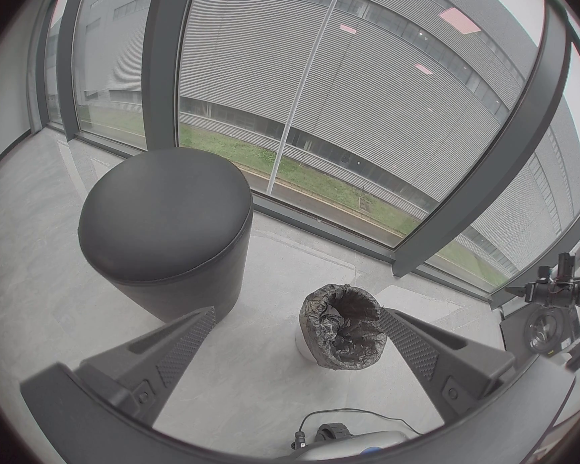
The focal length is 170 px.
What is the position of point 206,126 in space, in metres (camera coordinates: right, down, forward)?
(-0.384, -0.477, 0.669)

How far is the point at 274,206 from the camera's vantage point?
86.3 centimetres

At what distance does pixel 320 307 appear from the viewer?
1.383ft

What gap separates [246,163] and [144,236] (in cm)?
67.8

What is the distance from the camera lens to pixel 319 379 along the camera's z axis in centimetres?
48.4

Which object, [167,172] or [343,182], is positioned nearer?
[167,172]

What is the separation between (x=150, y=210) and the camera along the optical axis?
208 mm

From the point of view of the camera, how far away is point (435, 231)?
0.666m

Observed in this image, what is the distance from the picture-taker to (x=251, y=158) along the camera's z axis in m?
0.755

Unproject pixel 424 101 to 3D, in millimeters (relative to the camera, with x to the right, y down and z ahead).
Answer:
(477, -465, 417)

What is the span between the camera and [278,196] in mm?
877

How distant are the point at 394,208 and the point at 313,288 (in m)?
0.552

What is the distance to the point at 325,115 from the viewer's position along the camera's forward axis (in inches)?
22.16

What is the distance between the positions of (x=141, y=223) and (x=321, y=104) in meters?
0.655

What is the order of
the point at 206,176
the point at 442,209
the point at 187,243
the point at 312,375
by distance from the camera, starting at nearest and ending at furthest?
1. the point at 187,243
2. the point at 206,176
3. the point at 312,375
4. the point at 442,209

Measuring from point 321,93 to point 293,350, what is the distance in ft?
2.980

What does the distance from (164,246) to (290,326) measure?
0.527 metres

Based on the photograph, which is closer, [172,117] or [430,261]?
[172,117]

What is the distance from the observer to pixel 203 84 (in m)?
0.531

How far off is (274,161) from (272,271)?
1.579 ft

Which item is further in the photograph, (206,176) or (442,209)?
(442,209)

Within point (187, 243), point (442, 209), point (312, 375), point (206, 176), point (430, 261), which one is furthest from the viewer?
point (430, 261)

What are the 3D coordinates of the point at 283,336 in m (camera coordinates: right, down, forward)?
(-0.023, 0.364, 0.550)
